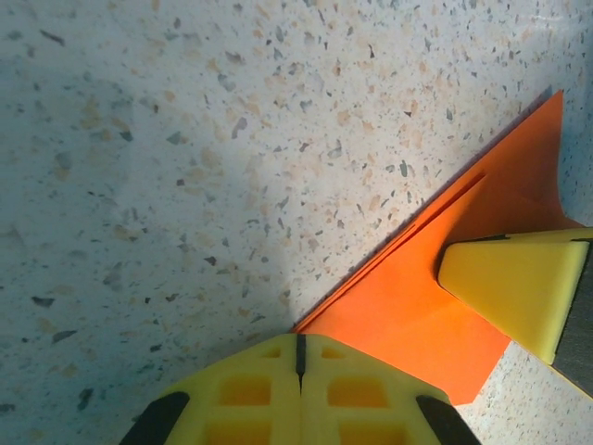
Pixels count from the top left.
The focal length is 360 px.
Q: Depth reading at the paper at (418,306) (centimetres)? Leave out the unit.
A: 12.3
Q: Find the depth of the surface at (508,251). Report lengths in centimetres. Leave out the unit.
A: 10.9
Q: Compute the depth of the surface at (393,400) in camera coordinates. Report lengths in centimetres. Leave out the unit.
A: 6.3
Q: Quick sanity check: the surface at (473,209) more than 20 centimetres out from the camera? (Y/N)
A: N
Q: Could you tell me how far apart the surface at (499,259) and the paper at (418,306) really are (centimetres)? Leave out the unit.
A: 3.0
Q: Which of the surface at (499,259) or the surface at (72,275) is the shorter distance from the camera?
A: surface at (72,275)
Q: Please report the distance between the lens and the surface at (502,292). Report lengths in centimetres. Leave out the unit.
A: 10.8
